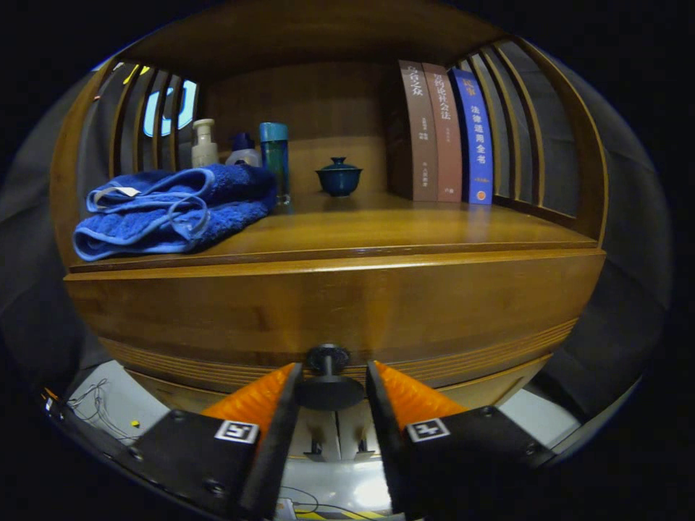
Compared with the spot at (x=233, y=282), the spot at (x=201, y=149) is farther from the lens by 18.5 centimeters.
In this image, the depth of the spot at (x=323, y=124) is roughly 41.7 centimeters.
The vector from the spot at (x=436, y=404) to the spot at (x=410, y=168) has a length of 33.3 centimeters.
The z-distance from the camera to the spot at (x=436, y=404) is 7.9 centimeters.
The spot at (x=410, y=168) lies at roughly 31.9 centimeters from the camera.
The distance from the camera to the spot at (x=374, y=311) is 12.6 centimeters.
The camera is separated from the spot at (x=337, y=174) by 35.3 centimeters.
